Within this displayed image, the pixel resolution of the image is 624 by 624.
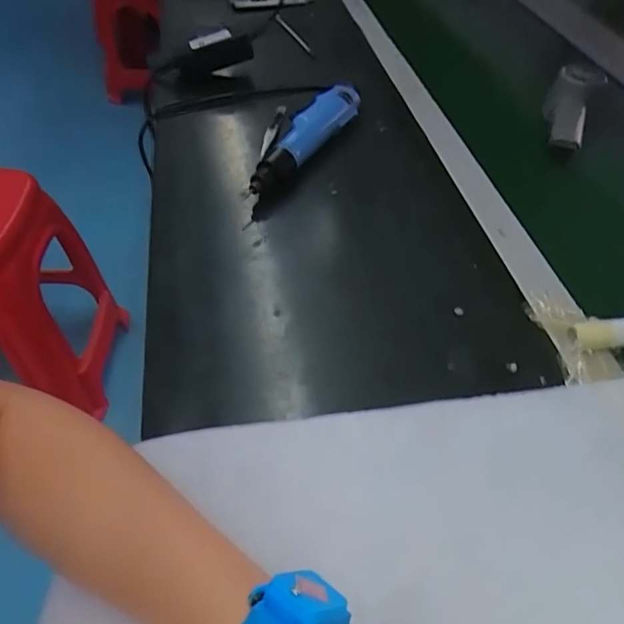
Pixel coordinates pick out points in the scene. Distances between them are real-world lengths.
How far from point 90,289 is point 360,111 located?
3.023 feet

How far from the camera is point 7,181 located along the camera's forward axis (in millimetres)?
962

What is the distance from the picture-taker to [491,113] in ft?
4.175

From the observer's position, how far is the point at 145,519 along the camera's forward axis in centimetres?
24.6

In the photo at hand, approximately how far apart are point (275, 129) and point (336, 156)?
3.19 inches

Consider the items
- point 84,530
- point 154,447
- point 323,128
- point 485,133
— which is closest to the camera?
point 84,530

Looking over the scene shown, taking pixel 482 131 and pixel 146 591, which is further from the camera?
pixel 482 131

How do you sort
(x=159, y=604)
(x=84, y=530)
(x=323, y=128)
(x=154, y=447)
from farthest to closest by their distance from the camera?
1. (x=323, y=128)
2. (x=154, y=447)
3. (x=84, y=530)
4. (x=159, y=604)

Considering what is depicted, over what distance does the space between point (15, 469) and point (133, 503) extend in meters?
0.072

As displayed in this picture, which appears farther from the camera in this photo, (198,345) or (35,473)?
(198,345)

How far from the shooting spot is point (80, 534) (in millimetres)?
257

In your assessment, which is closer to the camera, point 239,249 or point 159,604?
point 159,604

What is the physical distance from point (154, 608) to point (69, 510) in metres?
0.069

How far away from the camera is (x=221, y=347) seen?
38.8 cm

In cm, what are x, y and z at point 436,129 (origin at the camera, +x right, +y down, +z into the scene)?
(18.8, -27.7, 77.6)

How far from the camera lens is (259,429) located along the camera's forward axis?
324 mm

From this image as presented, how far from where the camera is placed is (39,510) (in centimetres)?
26.8

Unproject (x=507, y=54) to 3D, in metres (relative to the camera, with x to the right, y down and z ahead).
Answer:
(0.478, -0.632, 1.258)

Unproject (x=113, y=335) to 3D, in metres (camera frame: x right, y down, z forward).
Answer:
(-0.517, 0.060, 1.336)

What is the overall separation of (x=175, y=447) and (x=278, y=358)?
0.098 metres

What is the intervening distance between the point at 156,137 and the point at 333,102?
0.224 m

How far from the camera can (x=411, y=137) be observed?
1.994 feet

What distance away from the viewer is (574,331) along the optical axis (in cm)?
37.9
